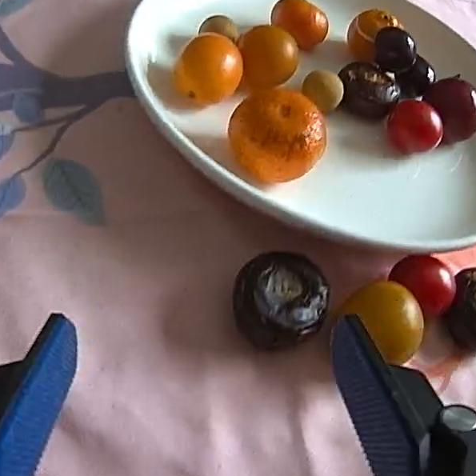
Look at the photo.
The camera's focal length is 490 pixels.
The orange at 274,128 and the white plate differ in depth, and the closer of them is the orange.
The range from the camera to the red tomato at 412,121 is 25.0 cm.
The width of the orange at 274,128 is 4.4 cm.
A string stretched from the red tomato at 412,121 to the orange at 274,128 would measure 8.9 cm.
